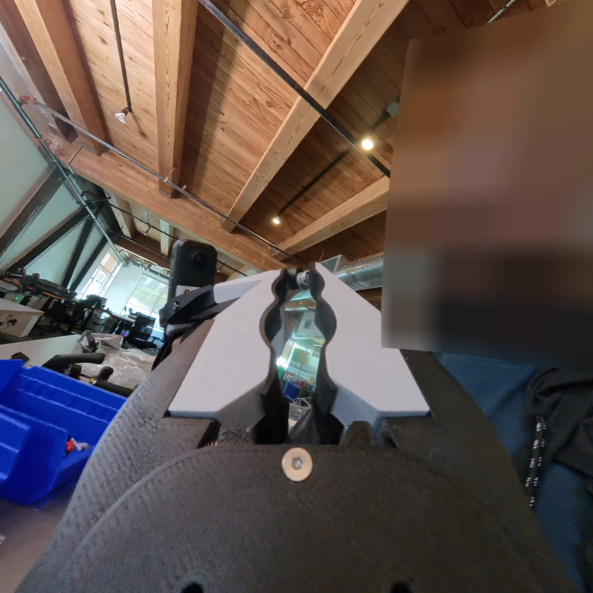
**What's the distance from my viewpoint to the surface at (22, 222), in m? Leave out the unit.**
4.09

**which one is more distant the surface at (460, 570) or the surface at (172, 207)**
surface at (172, 207)

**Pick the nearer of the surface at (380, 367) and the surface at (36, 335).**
surface at (380, 367)

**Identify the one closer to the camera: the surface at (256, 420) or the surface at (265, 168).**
surface at (256, 420)

